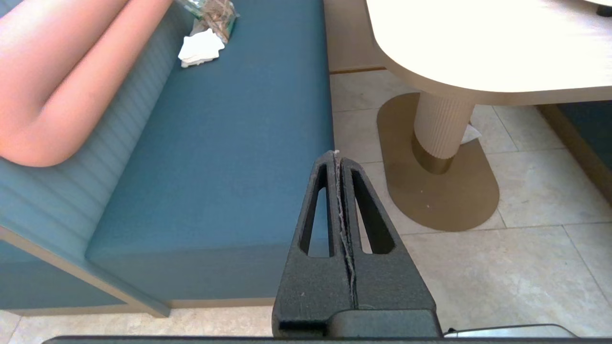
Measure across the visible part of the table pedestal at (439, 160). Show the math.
Real span: about 41.3 cm
Edge pixels: (386, 176), (481, 148)
Span in pixels = sqrt((481 - 386)^2 + (176 - 148)^2) = 99 px
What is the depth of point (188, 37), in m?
1.038
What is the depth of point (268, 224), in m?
0.581
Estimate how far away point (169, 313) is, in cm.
95.6
